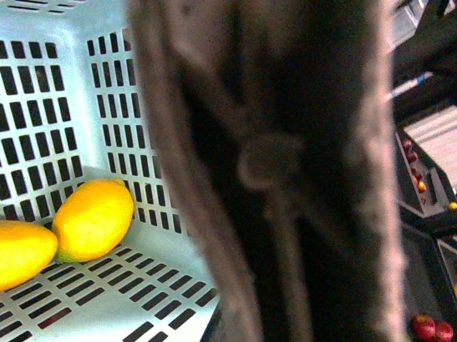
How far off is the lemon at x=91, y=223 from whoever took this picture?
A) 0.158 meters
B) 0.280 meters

B

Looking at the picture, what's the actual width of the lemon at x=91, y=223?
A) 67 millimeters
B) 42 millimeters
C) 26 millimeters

A

